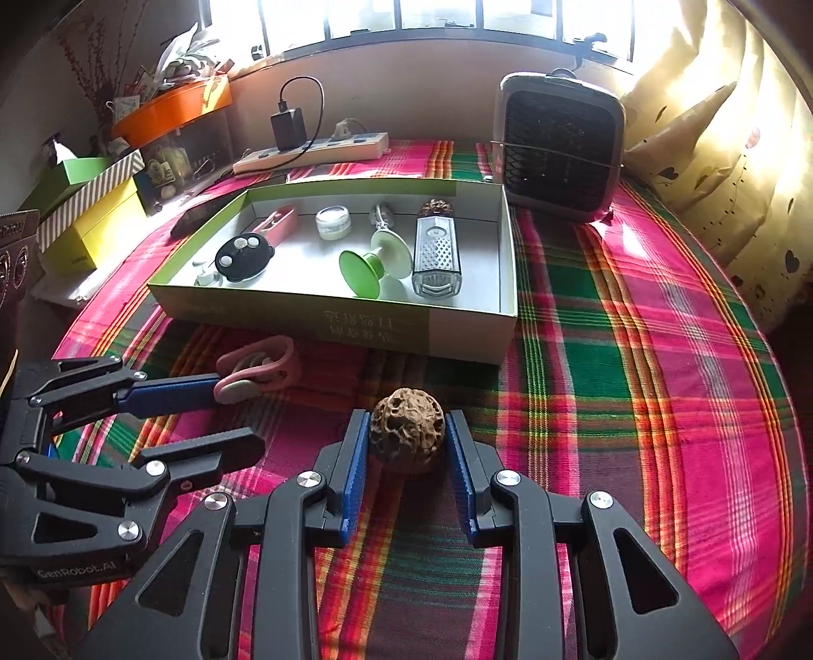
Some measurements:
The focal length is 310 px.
> Lowering the maximum range of a depth filter until one of the wrinkled brown walnut or the power strip is dropped, which goes first?
(1) the power strip
(2) the wrinkled brown walnut
(1) the power strip
> In a nearest-first ordering of the wrinkled brown walnut and the power strip by distance from the camera, would placing the power strip first be correct or wrong?
(1) wrong
(2) correct
(1) wrong
> Treated as a south-up map, would the power strip lie to the north of the wrinkled brown walnut?
(1) no
(2) yes
(1) no
